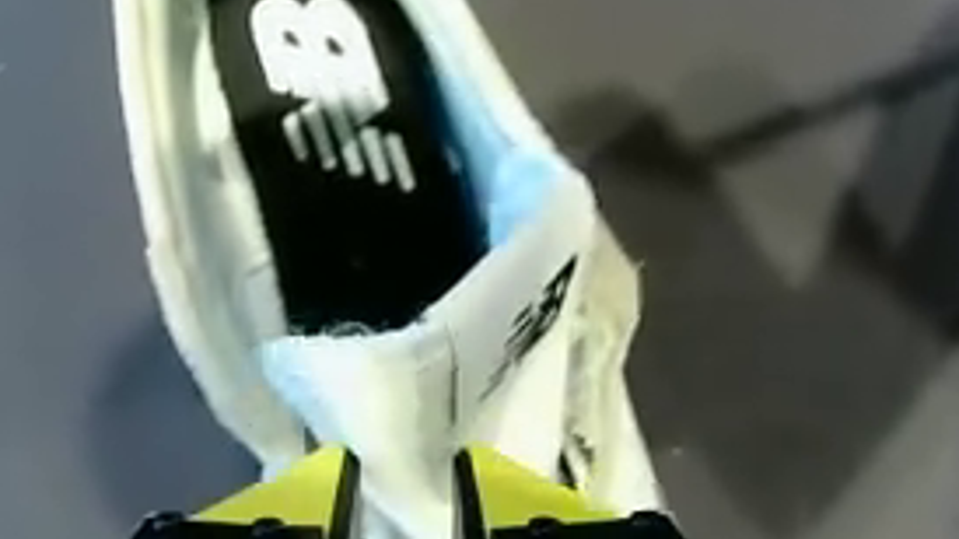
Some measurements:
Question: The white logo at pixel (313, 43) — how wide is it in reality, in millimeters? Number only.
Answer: 23

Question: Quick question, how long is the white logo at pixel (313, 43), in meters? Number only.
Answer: 0.049

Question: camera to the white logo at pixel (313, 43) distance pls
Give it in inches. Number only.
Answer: 7.6

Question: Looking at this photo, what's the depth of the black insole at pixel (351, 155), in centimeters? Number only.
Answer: 19.2

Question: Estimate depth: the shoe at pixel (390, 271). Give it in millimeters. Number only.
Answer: 196

